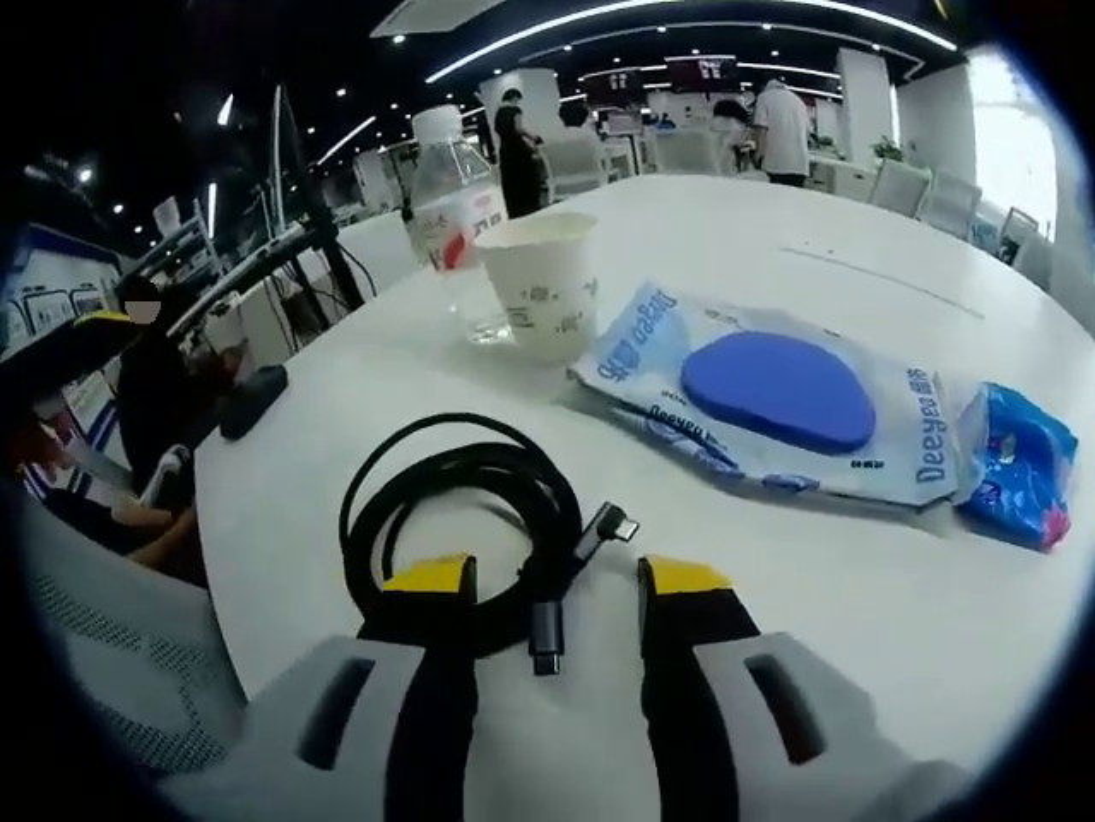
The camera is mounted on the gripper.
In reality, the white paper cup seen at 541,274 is 2.3 in wide.
